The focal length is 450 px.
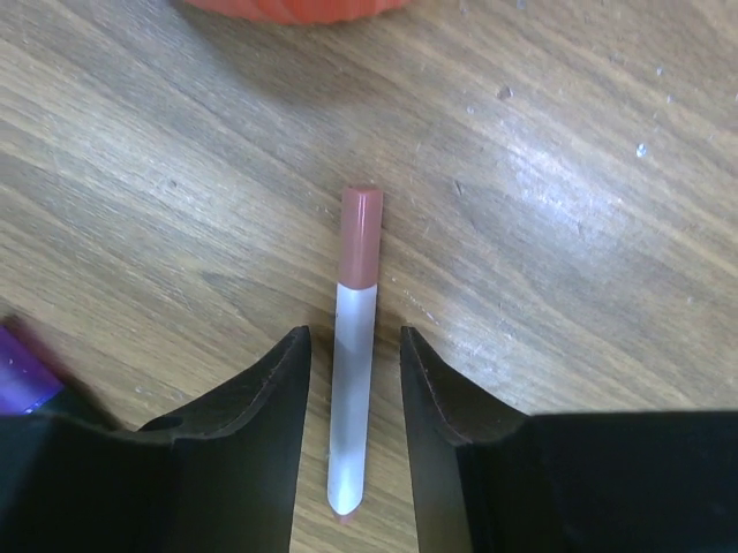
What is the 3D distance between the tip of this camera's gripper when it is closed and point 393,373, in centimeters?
2.3

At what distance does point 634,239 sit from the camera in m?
0.145

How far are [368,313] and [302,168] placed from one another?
50mm

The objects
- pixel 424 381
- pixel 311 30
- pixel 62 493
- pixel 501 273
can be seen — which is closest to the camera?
pixel 62 493

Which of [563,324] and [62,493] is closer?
[62,493]

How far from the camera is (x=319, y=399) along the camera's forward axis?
6.44 inches

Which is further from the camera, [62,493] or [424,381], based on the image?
[424,381]

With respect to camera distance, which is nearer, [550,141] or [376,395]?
[550,141]

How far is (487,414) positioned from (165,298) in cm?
11.8

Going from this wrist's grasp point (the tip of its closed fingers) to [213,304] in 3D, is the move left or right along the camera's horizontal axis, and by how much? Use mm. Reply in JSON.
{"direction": "left", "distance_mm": 48}

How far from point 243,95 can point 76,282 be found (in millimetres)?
85

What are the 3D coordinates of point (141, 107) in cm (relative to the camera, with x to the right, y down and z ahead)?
(-6.9, -5.2, 13.5)

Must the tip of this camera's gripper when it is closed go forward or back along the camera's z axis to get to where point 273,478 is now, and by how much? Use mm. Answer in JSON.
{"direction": "back", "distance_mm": 54}

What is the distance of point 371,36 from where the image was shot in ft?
0.423

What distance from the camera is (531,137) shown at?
0.137 meters

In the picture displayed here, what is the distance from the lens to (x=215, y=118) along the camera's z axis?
0.445ft

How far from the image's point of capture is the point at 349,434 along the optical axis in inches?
6.17

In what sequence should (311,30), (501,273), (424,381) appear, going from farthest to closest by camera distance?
(501,273) → (311,30) → (424,381)

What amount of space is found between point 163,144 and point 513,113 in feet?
0.350

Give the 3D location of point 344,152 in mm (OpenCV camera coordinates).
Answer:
(-9, -39, 138)

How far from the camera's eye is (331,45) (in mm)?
130

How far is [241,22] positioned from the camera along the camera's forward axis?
0.128 metres

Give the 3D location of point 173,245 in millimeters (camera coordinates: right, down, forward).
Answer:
(-65, -11, 147)

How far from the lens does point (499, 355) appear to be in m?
0.158

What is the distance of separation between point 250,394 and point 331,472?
8.8 cm

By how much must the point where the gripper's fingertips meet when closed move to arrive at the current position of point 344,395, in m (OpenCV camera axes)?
(-0.003, 0.020, 0.004)
